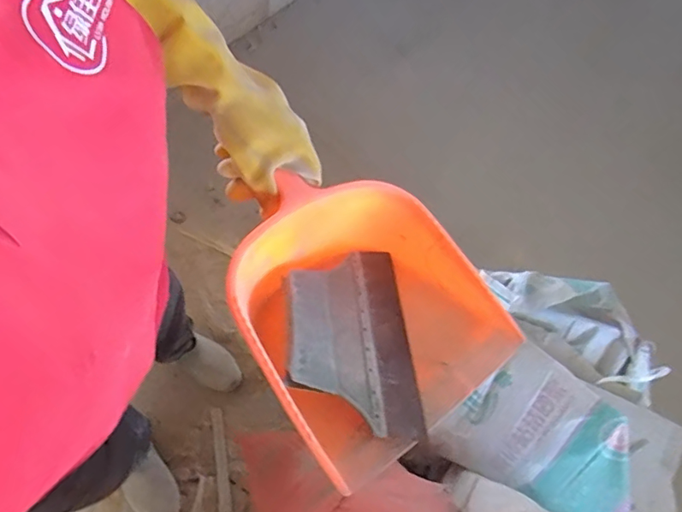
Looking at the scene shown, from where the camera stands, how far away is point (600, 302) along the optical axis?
38.16 inches

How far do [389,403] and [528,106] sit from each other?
153.8 cm

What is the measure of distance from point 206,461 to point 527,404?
704 millimetres

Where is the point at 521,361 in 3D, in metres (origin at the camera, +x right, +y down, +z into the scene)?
(0.298, 0.174, 0.833)

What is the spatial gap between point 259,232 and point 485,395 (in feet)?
1.797

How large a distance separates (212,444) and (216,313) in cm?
30.1

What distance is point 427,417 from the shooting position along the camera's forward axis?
17.21 inches

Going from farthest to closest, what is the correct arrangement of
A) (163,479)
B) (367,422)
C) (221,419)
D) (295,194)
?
(221,419) → (163,479) → (295,194) → (367,422)

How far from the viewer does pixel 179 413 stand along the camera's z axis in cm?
115.5

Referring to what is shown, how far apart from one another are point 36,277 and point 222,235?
1.139 meters

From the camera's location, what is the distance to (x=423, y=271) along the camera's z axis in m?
0.541

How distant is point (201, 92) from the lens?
0.446 metres

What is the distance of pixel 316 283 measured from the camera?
1.625ft

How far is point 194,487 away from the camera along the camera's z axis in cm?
107.8

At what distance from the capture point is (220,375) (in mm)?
1157

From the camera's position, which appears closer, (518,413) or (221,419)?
(518,413)

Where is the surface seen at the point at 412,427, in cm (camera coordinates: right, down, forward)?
(6.0, 14.5, 42.6)

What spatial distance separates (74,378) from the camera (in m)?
0.241

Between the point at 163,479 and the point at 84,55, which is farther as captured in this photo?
the point at 163,479

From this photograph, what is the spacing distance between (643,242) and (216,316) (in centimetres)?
118.3

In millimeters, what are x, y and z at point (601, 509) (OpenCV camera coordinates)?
(416, 404, 805)

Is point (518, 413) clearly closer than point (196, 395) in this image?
Yes

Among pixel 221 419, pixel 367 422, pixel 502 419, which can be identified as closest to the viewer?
pixel 367 422
